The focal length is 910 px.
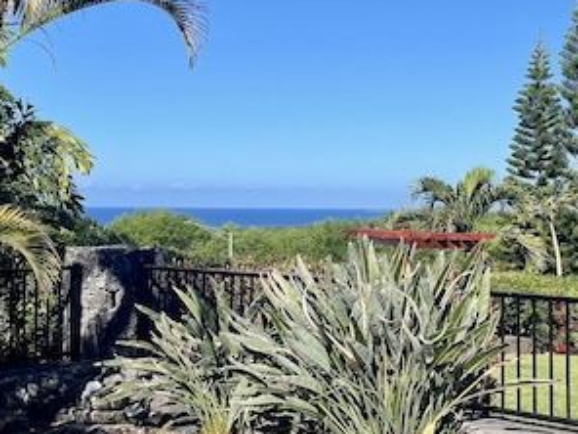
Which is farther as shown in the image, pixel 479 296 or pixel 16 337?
pixel 16 337

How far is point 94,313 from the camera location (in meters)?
9.31

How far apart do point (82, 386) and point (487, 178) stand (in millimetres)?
18209

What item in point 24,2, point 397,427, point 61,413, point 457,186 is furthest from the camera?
point 457,186

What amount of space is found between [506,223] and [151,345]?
62.7 feet

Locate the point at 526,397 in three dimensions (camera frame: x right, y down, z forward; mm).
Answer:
(2247, 1705, 8546)

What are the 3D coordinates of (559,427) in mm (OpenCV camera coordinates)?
(1872, 1449, 6246)

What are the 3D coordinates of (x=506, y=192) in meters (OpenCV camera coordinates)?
(6.25, -0.70, 25.66)

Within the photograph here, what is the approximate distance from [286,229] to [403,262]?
3086cm

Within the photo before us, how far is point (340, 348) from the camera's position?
6062 mm

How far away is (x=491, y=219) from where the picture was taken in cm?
2577

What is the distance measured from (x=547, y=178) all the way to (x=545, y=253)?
3.70 metres

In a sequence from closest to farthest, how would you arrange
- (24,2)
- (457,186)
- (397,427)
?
(397,427)
(24,2)
(457,186)

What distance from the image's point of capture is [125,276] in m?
9.33

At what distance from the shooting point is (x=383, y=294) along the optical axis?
628 centimetres

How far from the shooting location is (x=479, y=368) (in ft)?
20.8

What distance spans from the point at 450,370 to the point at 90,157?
4.59 m

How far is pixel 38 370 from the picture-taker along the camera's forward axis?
869 centimetres

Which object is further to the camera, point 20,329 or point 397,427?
point 20,329

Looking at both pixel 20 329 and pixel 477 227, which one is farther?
pixel 477 227

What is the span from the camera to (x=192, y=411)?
7611 millimetres

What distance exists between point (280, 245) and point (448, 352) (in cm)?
2680

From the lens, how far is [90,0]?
775 centimetres
